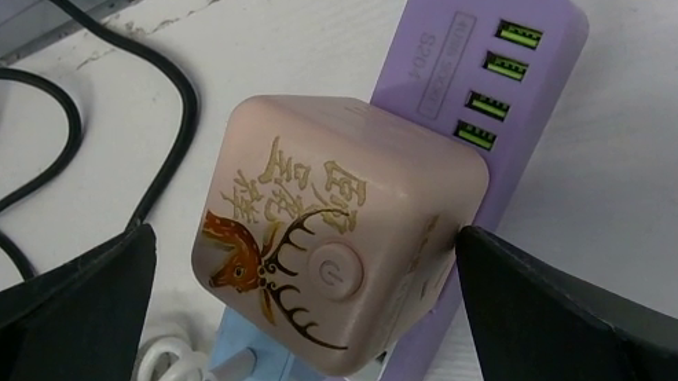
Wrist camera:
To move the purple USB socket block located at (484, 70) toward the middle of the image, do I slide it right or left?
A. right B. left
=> B. left
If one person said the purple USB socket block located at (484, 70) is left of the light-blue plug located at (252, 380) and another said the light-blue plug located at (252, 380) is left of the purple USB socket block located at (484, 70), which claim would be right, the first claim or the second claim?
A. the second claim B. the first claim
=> A. the second claim
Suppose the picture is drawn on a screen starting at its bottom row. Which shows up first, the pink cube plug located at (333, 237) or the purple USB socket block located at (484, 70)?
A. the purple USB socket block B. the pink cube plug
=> B. the pink cube plug
